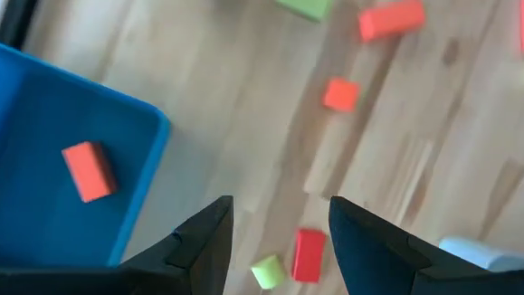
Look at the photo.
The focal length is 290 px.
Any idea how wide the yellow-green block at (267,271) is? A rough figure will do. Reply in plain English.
It's about 3 centimetres across.
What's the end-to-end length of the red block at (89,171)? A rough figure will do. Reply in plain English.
Around 6 centimetres long.
